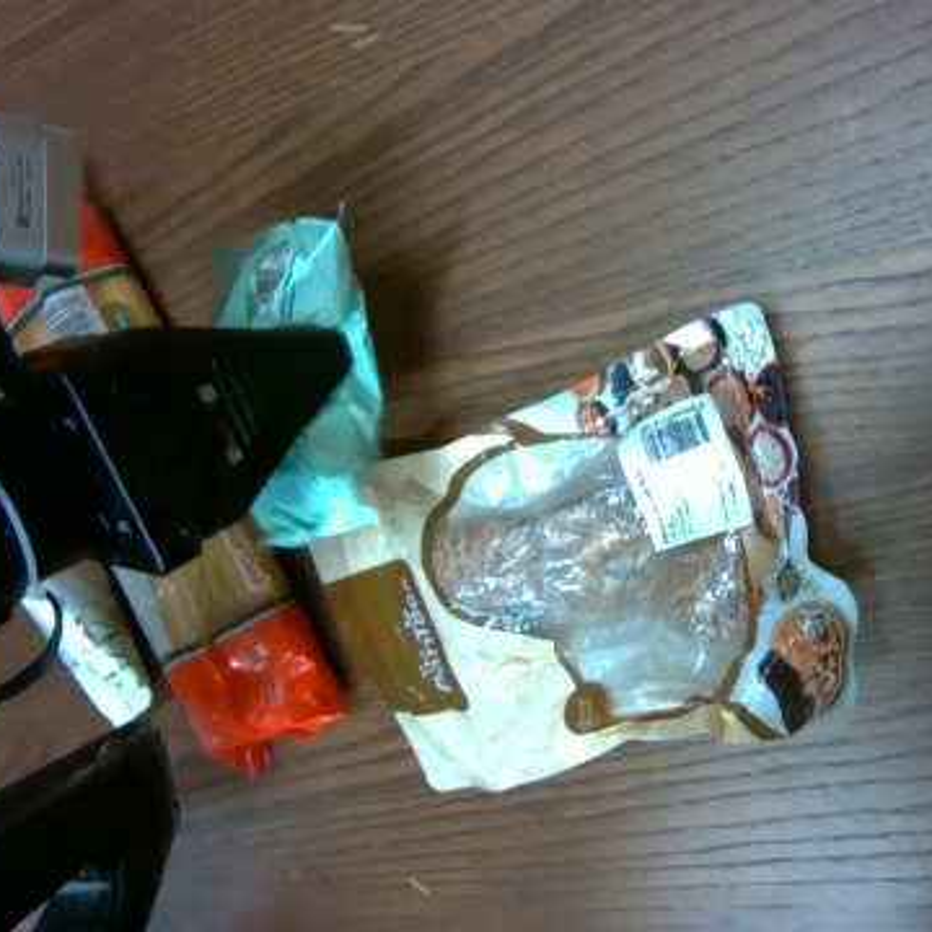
From the fingertips, the distance to the teal packet at (293, 288) comes to 273 mm.
